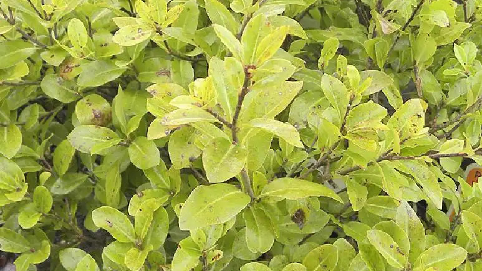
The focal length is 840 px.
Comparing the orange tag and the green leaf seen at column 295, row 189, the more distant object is the orange tag.
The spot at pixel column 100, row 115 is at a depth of 52 cm.
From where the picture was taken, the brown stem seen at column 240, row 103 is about 40 cm away.
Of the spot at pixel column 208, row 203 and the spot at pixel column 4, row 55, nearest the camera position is the spot at pixel column 208, row 203.
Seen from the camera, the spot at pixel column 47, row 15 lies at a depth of 51 cm.
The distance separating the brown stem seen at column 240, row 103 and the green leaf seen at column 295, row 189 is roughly 6 cm.
